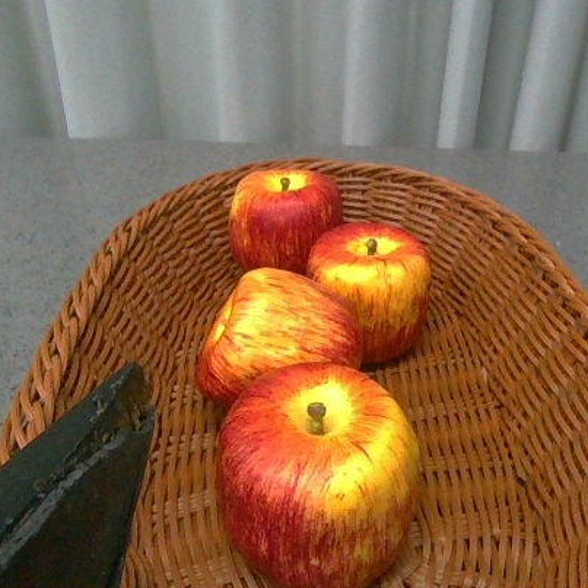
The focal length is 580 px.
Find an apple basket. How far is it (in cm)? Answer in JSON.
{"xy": [512, 387], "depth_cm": 28.3}
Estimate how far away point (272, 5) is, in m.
0.59
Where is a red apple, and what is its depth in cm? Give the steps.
Pixel: (282, 209)
Edge pixels: (229, 221), (342, 221)
Size in the image = 342 − 229 = 113 px
Actual size ≈ 6.5 cm
Depth = focal length × actual size / size in the image = 580 × 6.5 / 113 = 33.4 cm
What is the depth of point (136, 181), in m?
0.54
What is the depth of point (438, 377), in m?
0.30
